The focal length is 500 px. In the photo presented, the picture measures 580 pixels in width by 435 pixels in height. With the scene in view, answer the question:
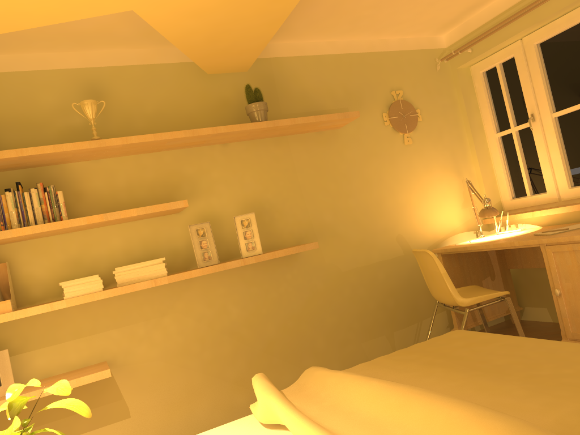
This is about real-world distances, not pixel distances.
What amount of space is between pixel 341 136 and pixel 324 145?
16 cm

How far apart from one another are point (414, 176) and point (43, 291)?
8.81 feet

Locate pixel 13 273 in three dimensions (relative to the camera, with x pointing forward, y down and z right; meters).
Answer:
(2.74, 0.31, -1.51)

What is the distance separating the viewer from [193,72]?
3.29m

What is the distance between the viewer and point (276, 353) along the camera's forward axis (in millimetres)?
3276

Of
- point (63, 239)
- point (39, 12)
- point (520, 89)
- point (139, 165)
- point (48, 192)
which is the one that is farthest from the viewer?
point (520, 89)

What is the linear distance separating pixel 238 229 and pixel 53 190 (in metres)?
1.06

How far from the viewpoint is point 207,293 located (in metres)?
3.15

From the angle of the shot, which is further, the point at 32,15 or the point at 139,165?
the point at 139,165

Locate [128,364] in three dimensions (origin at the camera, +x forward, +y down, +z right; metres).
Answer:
(2.92, 0.85, -0.94)

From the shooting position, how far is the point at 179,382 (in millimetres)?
3014

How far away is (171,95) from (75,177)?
2.60 feet

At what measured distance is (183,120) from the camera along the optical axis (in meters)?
3.22

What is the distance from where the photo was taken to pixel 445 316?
12.6 ft

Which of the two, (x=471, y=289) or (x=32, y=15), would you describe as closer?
(x=32, y=15)

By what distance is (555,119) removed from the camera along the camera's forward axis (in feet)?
11.8

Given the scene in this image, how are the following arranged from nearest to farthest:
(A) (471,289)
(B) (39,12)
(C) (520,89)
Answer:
(B) (39,12) → (A) (471,289) → (C) (520,89)

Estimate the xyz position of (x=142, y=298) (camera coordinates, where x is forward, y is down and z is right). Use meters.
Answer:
(2.99, 0.48, -0.88)

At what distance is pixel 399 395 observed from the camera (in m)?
1.57

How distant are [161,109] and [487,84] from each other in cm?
260

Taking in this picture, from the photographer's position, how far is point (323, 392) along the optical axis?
1.93m

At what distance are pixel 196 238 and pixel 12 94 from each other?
1317 mm

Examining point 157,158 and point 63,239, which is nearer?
point 63,239
